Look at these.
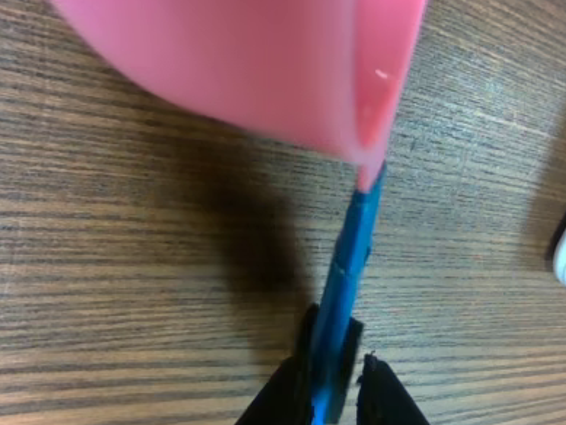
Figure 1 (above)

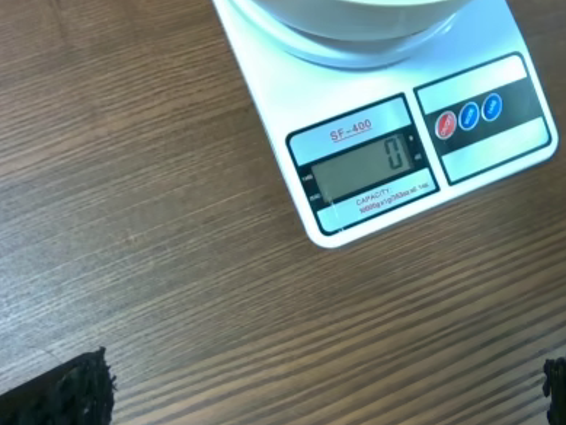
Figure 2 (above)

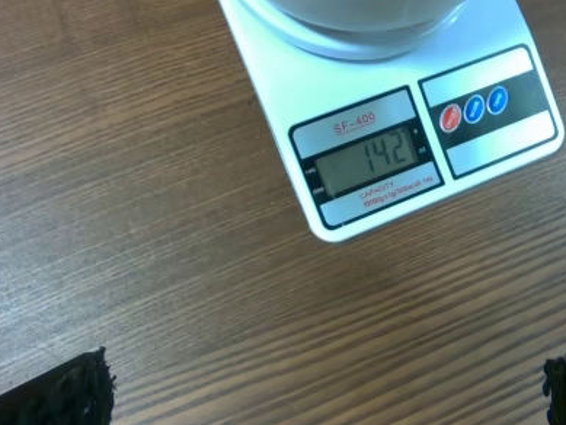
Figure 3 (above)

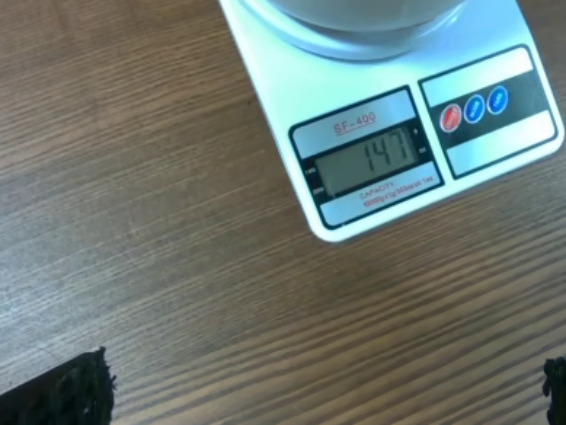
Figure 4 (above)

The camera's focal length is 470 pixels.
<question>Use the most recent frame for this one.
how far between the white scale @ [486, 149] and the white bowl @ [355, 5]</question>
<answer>11.6cm</answer>
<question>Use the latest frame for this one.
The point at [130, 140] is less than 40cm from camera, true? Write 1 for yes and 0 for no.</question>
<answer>1</answer>
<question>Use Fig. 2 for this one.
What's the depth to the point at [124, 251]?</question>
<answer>25.3cm</answer>
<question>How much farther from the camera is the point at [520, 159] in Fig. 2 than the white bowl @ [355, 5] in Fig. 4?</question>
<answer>7.5cm</answer>
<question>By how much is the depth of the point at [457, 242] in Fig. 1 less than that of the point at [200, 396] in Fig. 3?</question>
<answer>10.7cm</answer>
